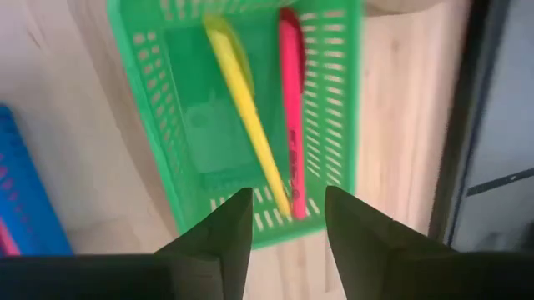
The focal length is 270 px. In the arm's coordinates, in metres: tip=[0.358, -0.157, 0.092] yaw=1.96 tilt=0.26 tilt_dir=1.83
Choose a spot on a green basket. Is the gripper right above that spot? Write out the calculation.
Green basket: at (174, 125)
Going straight down, the gripper lands at: (251, 138)
Offset right in the image ~ -0.046 m
Offset up in the image ~ 0.011 m
Image right, in the arm's axes = (cos(yaw), sin(yaw)) = (cos(1.96), sin(1.96)) = (-0.379, 0.925)
Image up, in the arm's axes = (-sin(yaw), cos(yaw)) = (-0.925, -0.379)
Move = offset right * image right + offset up * image up = -0.046 * (-0.379, 0.925) + 0.011 * (-0.925, -0.379) = (0.007, -0.047) m
New position = tip + move = (0.358, -0.157) + (0.007, -0.047) = (0.365, -0.204) m
Length of the move = sqrt(0.007**2 + (-0.047)**2) = 0.048 m
Lined up (within 0.02 m)? 0.048 >= 0.02, so no
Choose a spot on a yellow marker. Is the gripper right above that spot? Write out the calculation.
Yellow marker: at (242, 108)
Going straight down, the gripper lands at: (251, 138)
Offset right in the image ~ -0.004 m
Offset up in the image ~ 0.019 m
Image right, in the arm's axes = (cos(yaw), sin(yaw)) = (cos(1.96), sin(1.96)) = (-0.379, 0.925)
Image up, in the arm's axes = (-sin(yaw), cos(yaw)) = (-0.925, -0.379)
Move = offset right * image right + offset up * image up = -0.004 * (-0.379, 0.925) + 0.019 * (-0.925, -0.379) = (-0.016, -0.011) m
New position = tip + move = (0.358, -0.157) + (-0.016, -0.011) = (0.342, -0.168) m
Length of the move = sqrt((-0.016)**2 + (-0.011)**2) = 0.019 m
Lined up (within 0.02 m)? 0.019 < 0.02, so yes
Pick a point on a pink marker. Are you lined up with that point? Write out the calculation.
Pink marker: at (291, 99)
Going straight down, the gripper lands at: (251, 138)
Offset right in the image ~ 0.028 m
Offset up in the image ~ 0.023 m
Image right, in the arm's axes = (cos(yaw), sin(yaw)) = (cos(1.96), sin(1.96)) = (-0.379, 0.925)
Image up, in the arm's axes = (-sin(yaw), cos(yaw)) = (-0.925, -0.379)
Move = offset right * image right + offset up * image up = 0.028 * (-0.379, 0.925) + 0.023 * (-0.925, -0.379) = (-0.032, 0.017) m
New position = tip + move = (0.358, -0.157) + (-0.032, 0.017) = (0.326, -0.140) m
Length of the move = sqrt((-0.032)**2 + 0.017**2) = 0.036 m
Lined up (within 0.02 m)? 0.036 >= 0.02, so no
